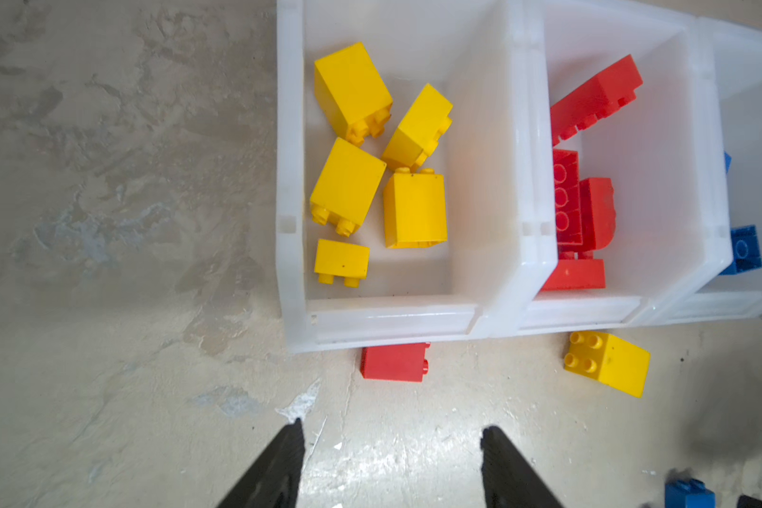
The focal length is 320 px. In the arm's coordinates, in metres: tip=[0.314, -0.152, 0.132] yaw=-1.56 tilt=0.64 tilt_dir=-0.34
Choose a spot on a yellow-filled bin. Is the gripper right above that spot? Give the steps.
Yellow-filled bin: at (292, 136)
Spot straight below the gripper: (354, 373)
Gap right in the image ≈ -0.037 m
Gap up in the image ≈ 0.104 m
Image right, in the arm's axes = (cos(yaw), sin(yaw)) = (cos(-1.56), sin(-1.56)) = (0.011, -1.000)
Image up, in the arm's axes = (-sin(yaw), cos(yaw)) = (1.000, 0.011)
Move = gap right · image right + gap up · image up = -0.037 · (0.011, -1.000) + 0.104 · (1.000, 0.011) = (0.104, 0.038) m
Target = tip + move = (0.314, -0.152) + (0.104, 0.038) = (0.418, -0.114) m
Distance to move = √(0.104² + 0.038²) = 0.111 m
Lined up (within 0.02 m)? 0.111 ≥ 0.02, so no
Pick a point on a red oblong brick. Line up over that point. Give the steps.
Red oblong brick: at (394, 364)
Spot straight below the gripper: (354, 373)
Gap right in the image ≈ 0.022 m
Gap up in the image ≈ 0.007 m
Image right, in the arm's axes = (cos(yaw), sin(yaw)) = (cos(-1.56), sin(-1.56)) = (0.011, -1.000)
Image up, in the arm's axes = (-sin(yaw), cos(yaw)) = (1.000, 0.011)
Move = gap right · image right + gap up · image up = 0.022 · (0.011, -1.000) + 0.007 · (1.000, 0.011) = (0.007, -0.022) m
Target = tip + move = (0.314, -0.152) + (0.007, -0.022) = (0.321, -0.174) m
Distance to move = √(0.007² + (-0.022)²) = 0.023 m
Lined up before moving (within 0.02 m)? 0.023 ≥ 0.02, so no
